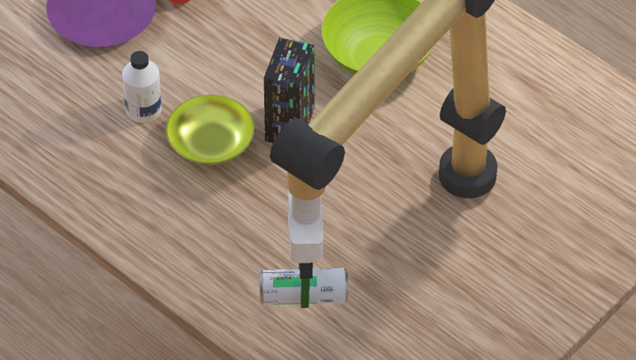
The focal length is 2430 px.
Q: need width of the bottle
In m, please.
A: 0.06 m.
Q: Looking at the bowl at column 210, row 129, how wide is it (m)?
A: 0.15 m.
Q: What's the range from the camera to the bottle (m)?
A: 4.04 m.
